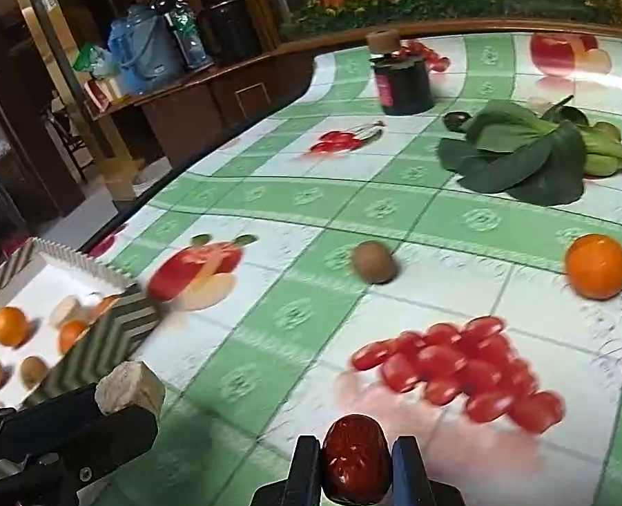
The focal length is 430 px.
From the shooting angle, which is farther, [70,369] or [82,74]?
[82,74]

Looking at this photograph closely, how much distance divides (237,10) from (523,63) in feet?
3.868

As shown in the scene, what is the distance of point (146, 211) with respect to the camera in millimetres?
423

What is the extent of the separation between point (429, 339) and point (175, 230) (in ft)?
0.851

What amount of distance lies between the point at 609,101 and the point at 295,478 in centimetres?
45.1

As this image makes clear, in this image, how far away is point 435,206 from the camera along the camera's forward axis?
0.273 m

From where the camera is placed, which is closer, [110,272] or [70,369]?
[70,369]

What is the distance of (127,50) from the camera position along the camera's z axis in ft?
4.645

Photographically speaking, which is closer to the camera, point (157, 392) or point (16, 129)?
point (157, 392)

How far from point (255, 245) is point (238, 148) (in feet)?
0.726

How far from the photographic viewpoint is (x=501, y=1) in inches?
37.68

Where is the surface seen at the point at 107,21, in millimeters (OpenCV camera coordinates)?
(-1024, -1216, 1752)

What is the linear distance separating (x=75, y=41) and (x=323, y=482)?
2236mm

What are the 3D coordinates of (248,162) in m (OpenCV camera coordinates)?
(-0.066, -0.097, 0.442)

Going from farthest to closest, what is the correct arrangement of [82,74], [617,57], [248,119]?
1. [82,74]
2. [248,119]
3. [617,57]

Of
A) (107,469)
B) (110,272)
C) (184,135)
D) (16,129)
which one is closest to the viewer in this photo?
(107,469)

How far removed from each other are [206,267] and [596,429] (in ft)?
0.848

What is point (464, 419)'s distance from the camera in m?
0.150

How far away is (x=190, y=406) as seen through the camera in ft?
0.660

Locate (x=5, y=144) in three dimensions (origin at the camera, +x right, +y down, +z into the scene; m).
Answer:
(-2.814, -1.168, 3.144)

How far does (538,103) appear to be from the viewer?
0.376 meters

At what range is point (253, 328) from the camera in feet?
0.762

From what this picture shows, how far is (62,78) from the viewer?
1891mm
